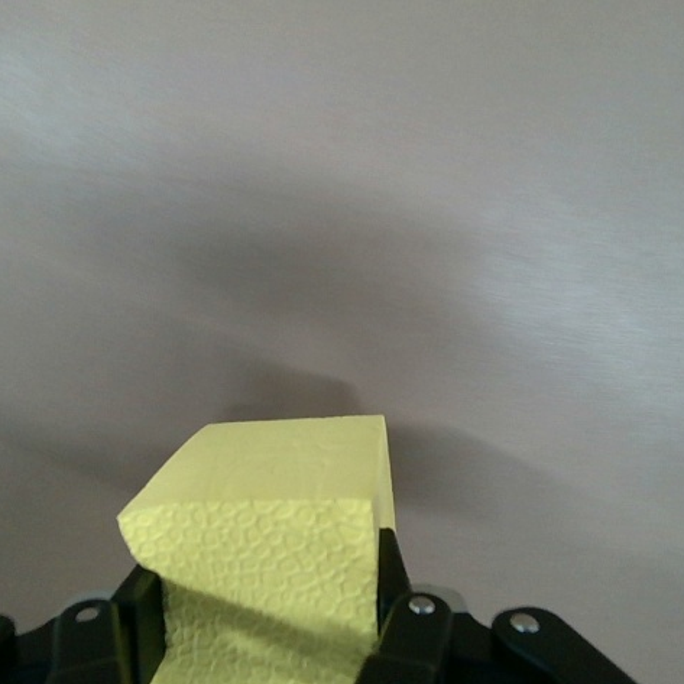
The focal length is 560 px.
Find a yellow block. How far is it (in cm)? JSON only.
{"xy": [259, 521], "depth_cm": 11.9}
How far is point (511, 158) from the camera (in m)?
0.19
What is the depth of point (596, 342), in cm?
19.2
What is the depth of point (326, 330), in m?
0.21
